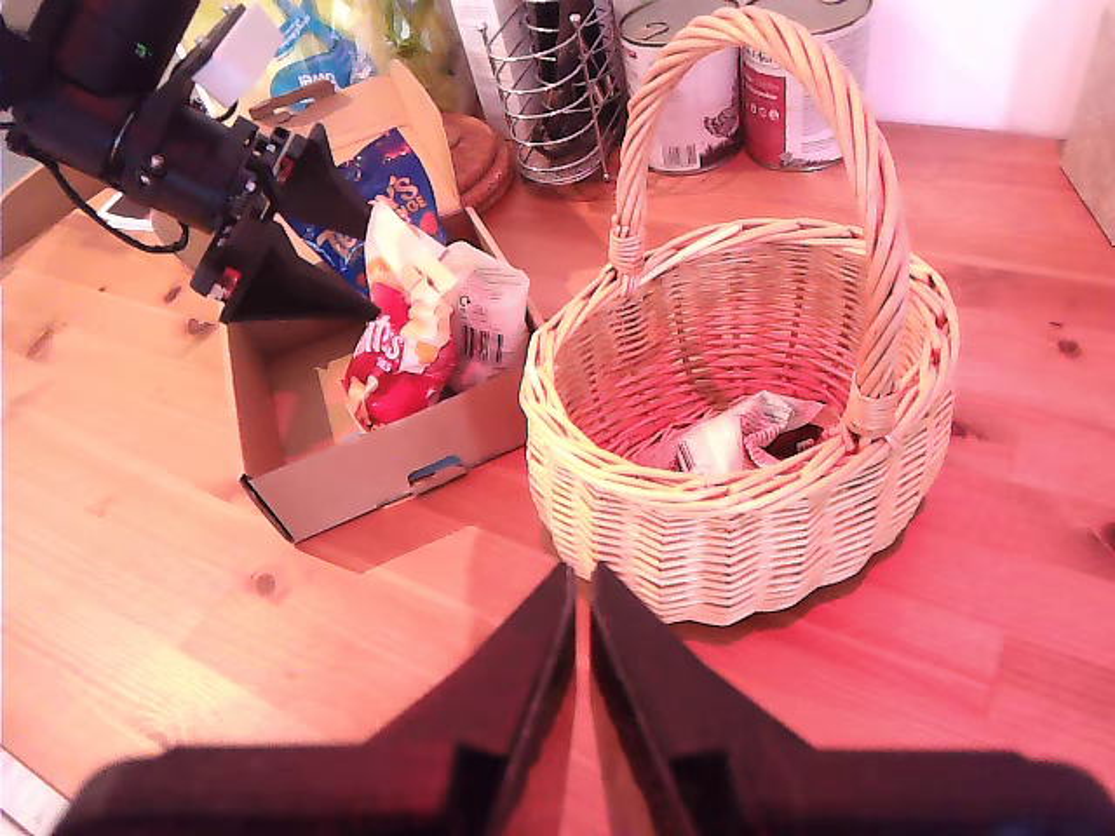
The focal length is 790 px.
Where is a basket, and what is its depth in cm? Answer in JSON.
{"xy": [730, 523], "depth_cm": 32.9}
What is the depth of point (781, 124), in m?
0.659
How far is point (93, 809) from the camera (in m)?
0.053
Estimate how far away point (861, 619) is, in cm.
39.6
